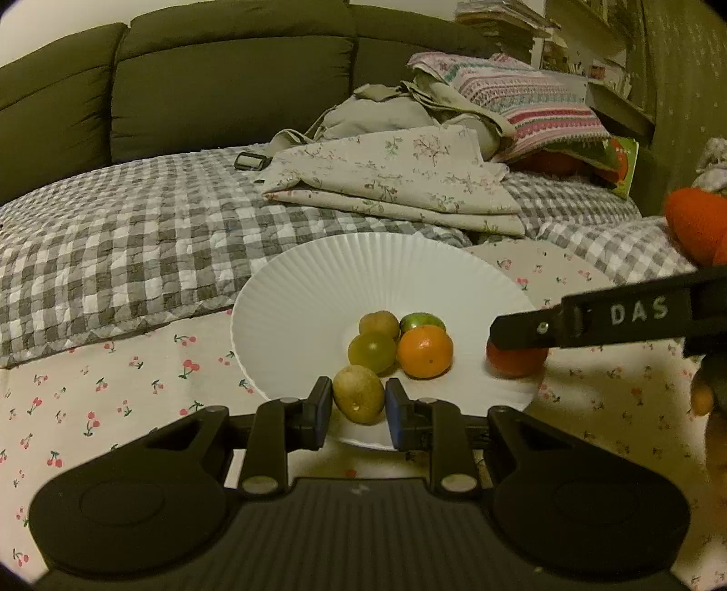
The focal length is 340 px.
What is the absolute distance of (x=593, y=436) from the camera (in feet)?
0.594

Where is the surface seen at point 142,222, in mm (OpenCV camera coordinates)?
(-205, -79, 267)

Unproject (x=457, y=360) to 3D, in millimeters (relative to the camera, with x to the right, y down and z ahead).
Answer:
(68, 38, 225)

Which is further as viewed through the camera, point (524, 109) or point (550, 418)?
point (524, 109)

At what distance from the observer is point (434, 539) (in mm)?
45

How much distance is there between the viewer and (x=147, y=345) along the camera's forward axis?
0.735 ft

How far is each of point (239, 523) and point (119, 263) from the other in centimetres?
27.1

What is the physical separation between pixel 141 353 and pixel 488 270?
287 mm

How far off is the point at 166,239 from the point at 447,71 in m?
0.583

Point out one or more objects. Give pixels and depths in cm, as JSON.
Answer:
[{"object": "grey checked quilt", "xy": [136, 237], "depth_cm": 25.2}, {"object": "white ribbed plate", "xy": [318, 282], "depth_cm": 26.9}, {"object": "tomato", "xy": [516, 364], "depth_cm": 17.3}, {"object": "striped pillow", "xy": [532, 105], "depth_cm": 46.1}, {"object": "beige bag", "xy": [386, 114], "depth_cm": 52.1}, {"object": "cherry-print cloth", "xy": [114, 387], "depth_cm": 19.2}]

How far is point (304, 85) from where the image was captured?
622 millimetres

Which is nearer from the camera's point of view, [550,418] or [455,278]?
[550,418]

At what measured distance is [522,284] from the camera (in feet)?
1.008

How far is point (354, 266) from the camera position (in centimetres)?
28.7

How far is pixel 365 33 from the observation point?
25.87 inches

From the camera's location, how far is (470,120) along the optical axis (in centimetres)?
45.7

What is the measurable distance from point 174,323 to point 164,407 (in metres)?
0.077

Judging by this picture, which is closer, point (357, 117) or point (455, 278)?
point (455, 278)
